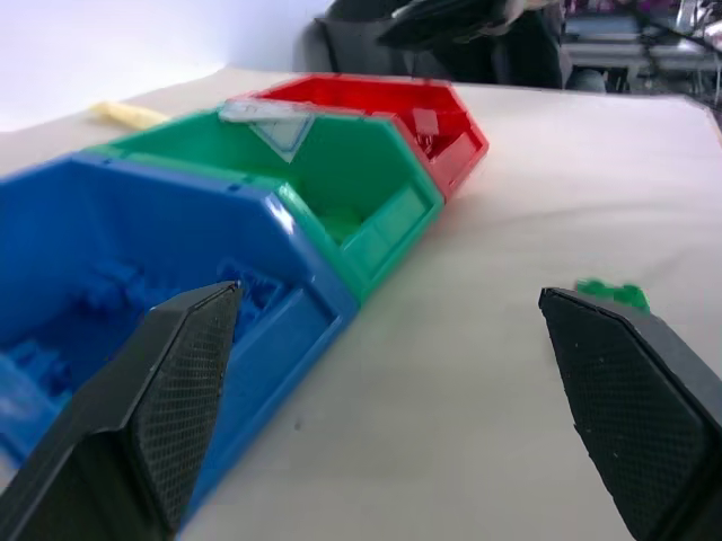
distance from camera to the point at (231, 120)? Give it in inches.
13.0 inches
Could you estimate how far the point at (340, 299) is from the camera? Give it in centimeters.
20.5 centimeters
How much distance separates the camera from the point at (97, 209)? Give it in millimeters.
258 millimeters
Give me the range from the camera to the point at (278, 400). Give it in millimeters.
166 millimeters
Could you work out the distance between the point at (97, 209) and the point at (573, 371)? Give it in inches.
10.5 inches
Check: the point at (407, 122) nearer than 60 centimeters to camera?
yes
